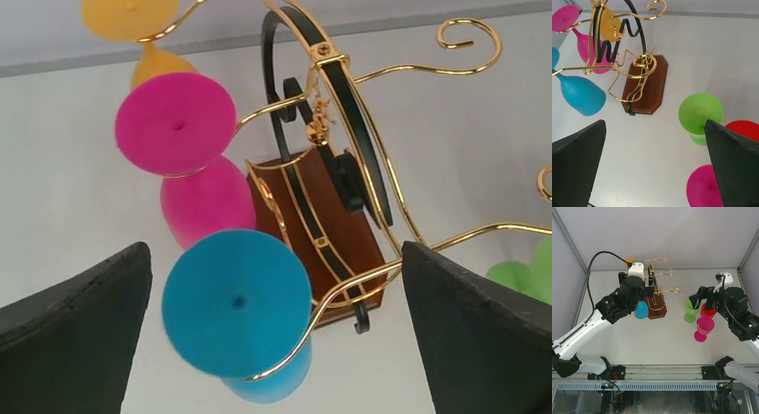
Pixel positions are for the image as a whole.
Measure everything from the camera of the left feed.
What distance is point (66, 153) from the camera at? No need to be exact. ~58 cm
the depth at the rack at (325, 224)? No need to be exact. ~51 cm
From the rack at (325, 224), how far is point (465, 305)? No need to be exact. ~41 cm
closest to cam between point (79, 182) and point (83, 407)? Point (83, 407)
Which one is closer up, point (465, 305) or point (53, 278)? Point (465, 305)
